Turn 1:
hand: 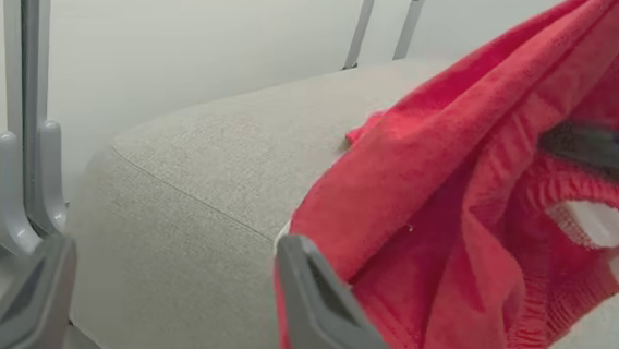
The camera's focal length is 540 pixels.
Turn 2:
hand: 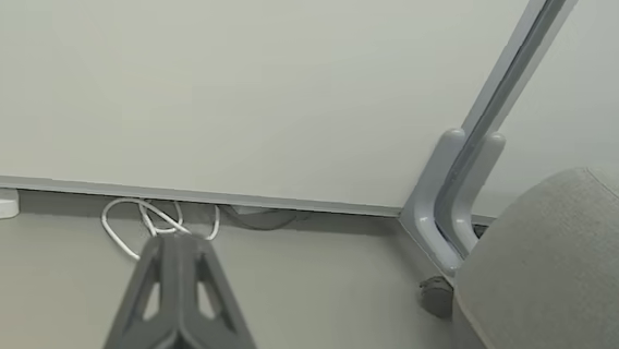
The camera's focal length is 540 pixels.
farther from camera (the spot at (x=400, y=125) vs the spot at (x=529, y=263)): The spot at (x=400, y=125).
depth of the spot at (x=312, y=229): 0.997 m.
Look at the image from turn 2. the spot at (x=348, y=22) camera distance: 0.763 m.
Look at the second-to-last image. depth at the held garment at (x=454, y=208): 0.204 m.
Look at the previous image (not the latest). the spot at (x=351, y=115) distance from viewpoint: 0.664 m.
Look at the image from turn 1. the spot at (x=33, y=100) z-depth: 0.734 m.
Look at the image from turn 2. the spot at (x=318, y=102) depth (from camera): 0.819 m.
